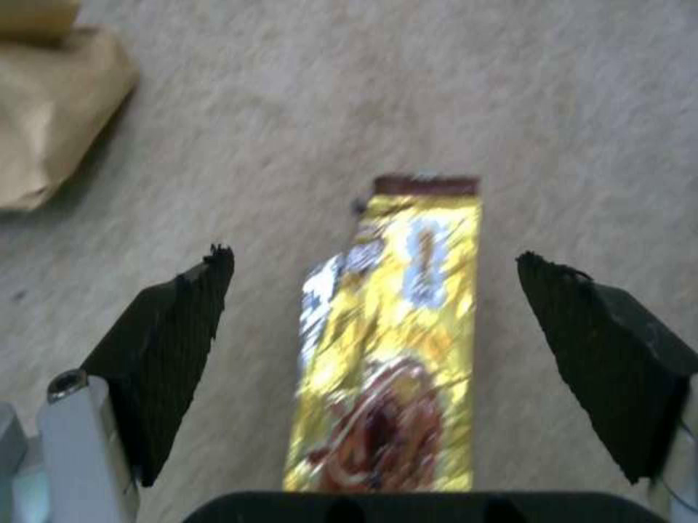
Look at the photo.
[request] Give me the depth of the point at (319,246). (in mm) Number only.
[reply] 181
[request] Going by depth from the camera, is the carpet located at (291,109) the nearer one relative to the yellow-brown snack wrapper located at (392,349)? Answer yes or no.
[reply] No.
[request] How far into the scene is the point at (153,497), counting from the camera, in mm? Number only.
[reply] 147
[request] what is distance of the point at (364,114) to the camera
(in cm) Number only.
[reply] 20.6
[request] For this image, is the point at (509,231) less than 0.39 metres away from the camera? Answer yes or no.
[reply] Yes.
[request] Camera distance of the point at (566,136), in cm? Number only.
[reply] 20.6
